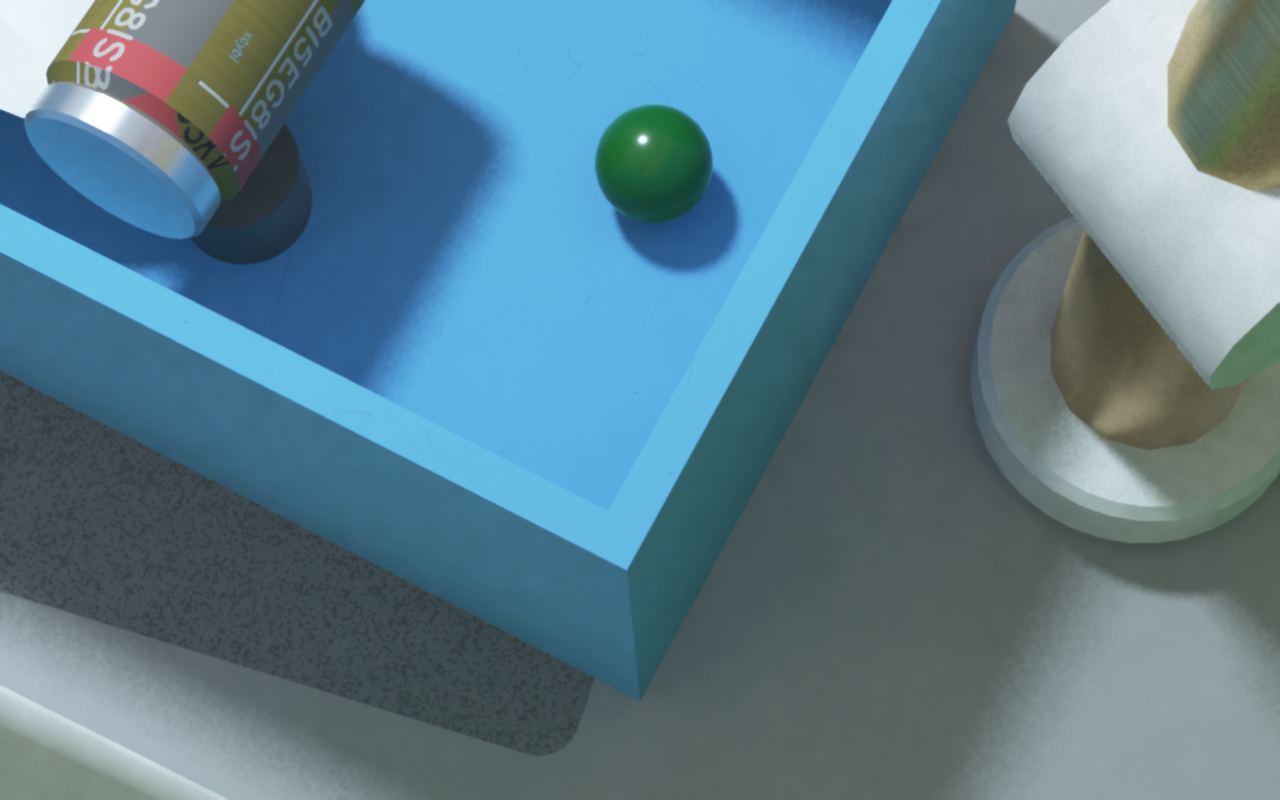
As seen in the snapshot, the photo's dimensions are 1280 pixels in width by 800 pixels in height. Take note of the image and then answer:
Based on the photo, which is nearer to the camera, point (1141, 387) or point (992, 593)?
point (1141, 387)

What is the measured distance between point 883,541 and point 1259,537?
0.132 m

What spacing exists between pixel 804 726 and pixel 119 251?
0.305m

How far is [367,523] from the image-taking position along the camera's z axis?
946mm

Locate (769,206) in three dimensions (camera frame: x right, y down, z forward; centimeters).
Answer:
(4.8, -7.1, 104.0)

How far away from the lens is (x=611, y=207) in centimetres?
104.1

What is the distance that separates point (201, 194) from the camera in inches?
36.51

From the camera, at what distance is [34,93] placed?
3.276ft

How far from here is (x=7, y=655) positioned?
3.261 feet

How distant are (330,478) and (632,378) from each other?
0.486ft

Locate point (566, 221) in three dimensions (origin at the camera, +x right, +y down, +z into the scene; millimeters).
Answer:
(-27, -66, 1040)

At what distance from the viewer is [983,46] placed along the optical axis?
103.0cm

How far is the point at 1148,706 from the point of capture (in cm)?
97.9

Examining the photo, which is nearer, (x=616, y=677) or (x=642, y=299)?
(x=616, y=677)

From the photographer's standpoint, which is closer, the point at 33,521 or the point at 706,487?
the point at 706,487

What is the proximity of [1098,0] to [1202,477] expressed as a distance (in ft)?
0.668

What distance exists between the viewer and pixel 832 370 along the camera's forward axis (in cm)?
102.1

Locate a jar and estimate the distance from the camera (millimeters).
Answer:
(177,100), 914 millimeters
